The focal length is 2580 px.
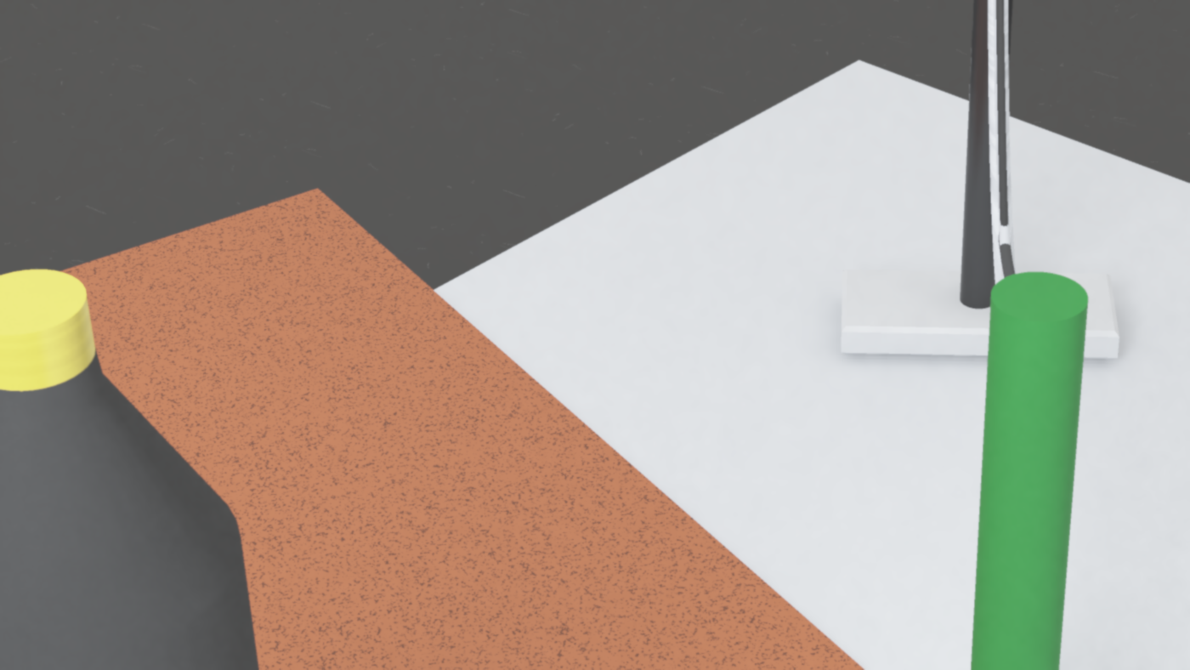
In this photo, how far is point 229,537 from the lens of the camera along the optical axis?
665 millimetres

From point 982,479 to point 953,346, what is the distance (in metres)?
0.323

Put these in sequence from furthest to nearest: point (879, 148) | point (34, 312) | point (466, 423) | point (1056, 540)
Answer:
point (879, 148), point (466, 423), point (1056, 540), point (34, 312)

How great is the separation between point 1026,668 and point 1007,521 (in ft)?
0.198

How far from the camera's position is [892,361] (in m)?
1.157

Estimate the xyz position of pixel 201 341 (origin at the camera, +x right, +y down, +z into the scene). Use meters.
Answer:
(-0.181, 0.003, 1.189)

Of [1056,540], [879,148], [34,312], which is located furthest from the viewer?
[879,148]

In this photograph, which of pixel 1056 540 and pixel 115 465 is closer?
pixel 115 465

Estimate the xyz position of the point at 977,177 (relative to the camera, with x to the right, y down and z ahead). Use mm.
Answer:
(167, -69, 1125)

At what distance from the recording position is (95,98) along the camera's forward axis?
275.0 centimetres

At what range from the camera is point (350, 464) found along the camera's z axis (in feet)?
3.615

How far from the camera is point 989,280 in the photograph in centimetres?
115.3

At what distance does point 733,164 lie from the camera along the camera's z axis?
4.318ft

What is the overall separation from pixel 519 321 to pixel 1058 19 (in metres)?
1.750

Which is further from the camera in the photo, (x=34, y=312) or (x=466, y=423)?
(x=466, y=423)

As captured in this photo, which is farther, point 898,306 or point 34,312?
point 898,306

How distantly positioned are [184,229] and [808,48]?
0.721 meters

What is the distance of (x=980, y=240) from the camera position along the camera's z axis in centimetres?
114.1

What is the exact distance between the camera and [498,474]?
1092 millimetres

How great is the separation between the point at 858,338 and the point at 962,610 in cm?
18.3

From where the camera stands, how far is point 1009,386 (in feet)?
2.629

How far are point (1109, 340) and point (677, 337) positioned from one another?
19.4 centimetres

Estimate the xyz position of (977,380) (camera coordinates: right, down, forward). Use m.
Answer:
(0.169, 0.020, 1.142)
